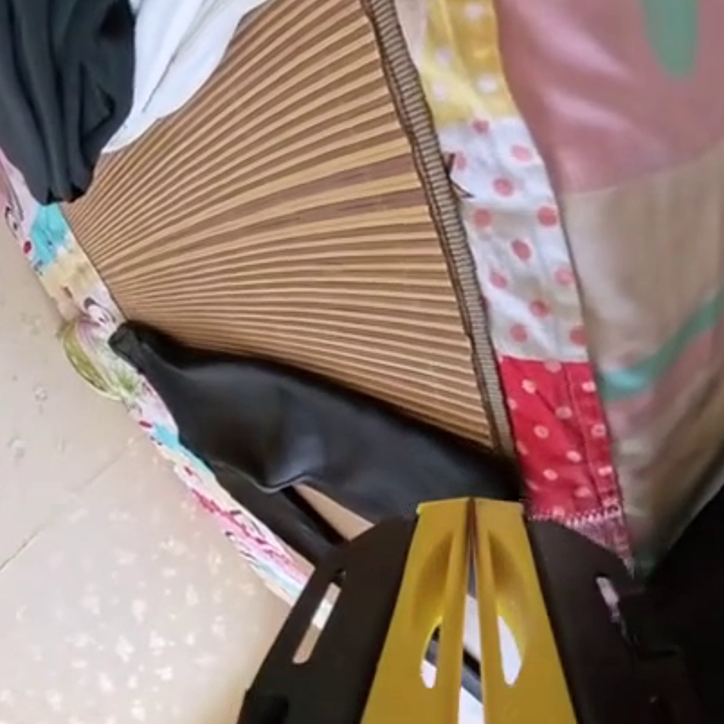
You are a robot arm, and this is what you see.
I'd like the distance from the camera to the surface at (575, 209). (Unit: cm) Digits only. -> 19.8
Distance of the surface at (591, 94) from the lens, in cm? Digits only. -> 17.9
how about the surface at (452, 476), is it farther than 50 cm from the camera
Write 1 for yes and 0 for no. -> 0
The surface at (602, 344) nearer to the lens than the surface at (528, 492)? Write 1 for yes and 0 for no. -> 1
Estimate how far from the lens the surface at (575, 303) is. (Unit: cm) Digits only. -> 21.5
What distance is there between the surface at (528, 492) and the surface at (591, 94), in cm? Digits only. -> 21.6
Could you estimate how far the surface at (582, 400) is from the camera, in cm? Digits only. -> 23.8
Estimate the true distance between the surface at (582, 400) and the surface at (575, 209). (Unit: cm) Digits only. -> 9.5
